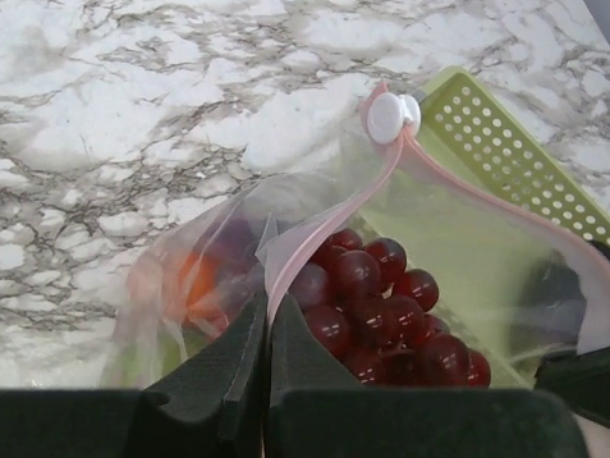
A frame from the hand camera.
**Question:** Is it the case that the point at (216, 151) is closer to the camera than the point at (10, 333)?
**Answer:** No.

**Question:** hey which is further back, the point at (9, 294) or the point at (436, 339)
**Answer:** The point at (9, 294).

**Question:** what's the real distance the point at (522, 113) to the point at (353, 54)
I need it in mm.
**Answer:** 230 millimetres.

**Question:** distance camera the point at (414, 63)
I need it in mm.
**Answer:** 605 millimetres.

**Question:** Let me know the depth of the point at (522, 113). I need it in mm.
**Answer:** 633 millimetres.

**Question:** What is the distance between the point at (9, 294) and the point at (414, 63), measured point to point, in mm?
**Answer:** 492 millimetres.

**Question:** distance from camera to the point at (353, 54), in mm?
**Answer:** 579 millimetres.

